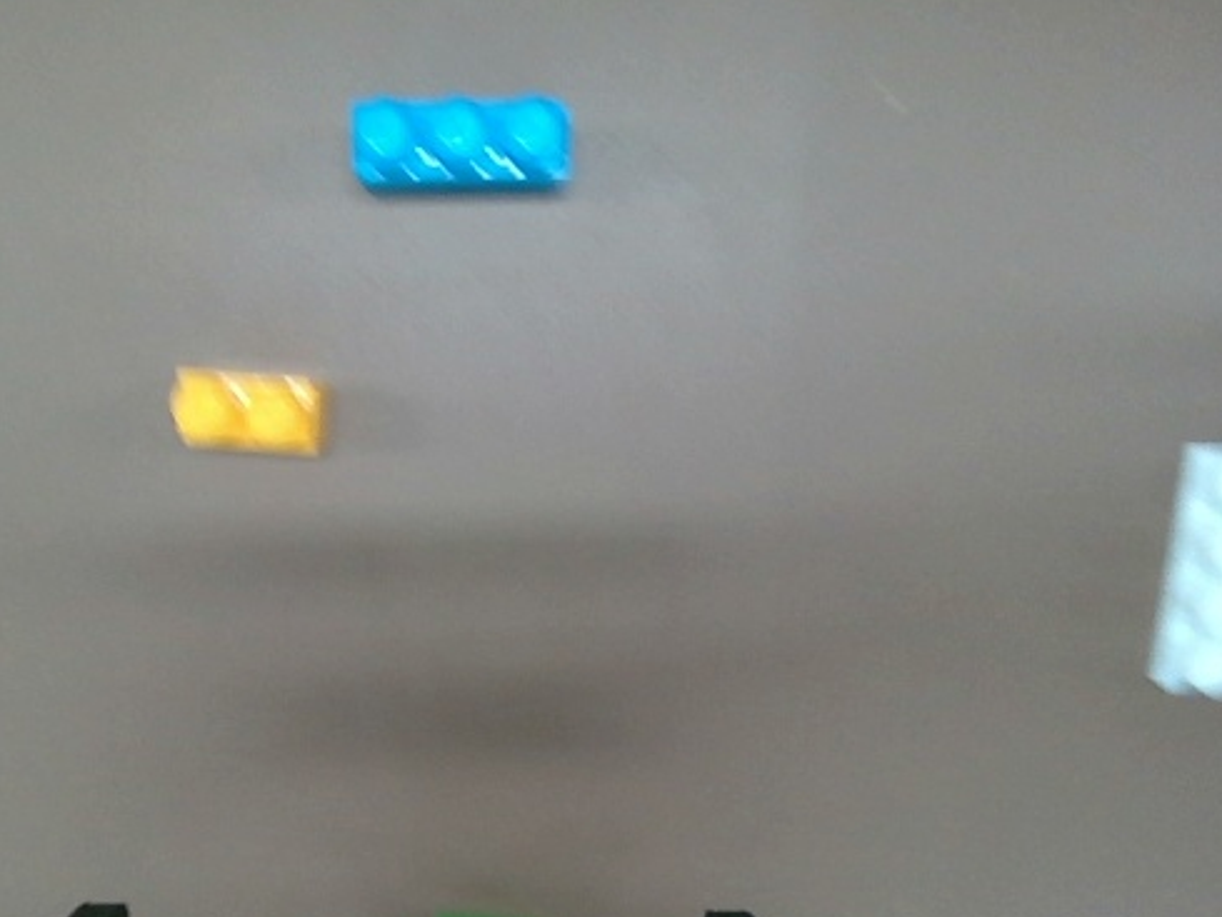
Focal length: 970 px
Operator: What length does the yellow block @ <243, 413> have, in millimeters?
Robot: approximately 68 millimeters
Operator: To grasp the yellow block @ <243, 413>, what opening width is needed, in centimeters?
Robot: approximately 3.6 centimeters
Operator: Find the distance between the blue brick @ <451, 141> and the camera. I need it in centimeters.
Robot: approximately 40.8 centimeters
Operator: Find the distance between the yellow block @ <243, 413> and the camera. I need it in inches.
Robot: approximately 17.4 inches
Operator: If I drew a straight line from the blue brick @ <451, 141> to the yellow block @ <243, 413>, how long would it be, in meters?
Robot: approximately 0.150 meters
